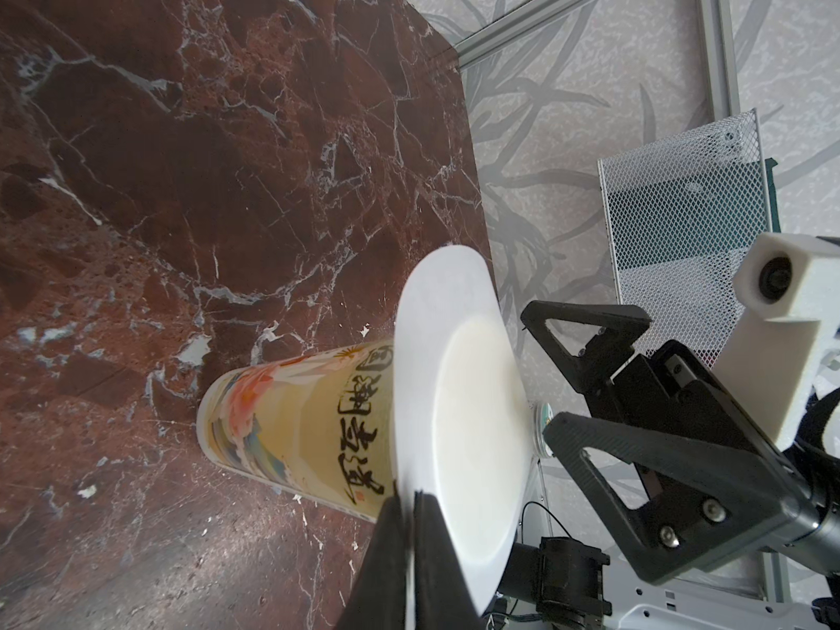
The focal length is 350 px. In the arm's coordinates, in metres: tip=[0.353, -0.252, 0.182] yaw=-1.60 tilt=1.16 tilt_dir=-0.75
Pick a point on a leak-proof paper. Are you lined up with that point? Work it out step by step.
Leak-proof paper: pixel (455, 380)
Going straight down, the gripper lands at: (141, 471)
Error right in the picture ~ 0.022 m
Error up in the picture ~ 0.035 m
Picture right, in the arm's axes = (cos(yaw), sin(yaw)) = (cos(-1.60), sin(-1.60)) = (-0.029, -1.000)
Picture up, in the arm's axes = (-sin(yaw), cos(yaw)) = (1.000, -0.029)
Move = error right * picture right + error up * picture up = 0.022 * (-0.029, -1.000) + 0.035 * (1.000, -0.029) = (0.034, -0.023) m
Target = tip + move = (0.353, -0.252) + (0.034, -0.023) = (0.387, -0.275) m
Length of the move = sqrt(0.034**2 + (-0.023)**2) = 0.041 m
Lined up (within 0.02 m)? 0.041 >= 0.02, so no
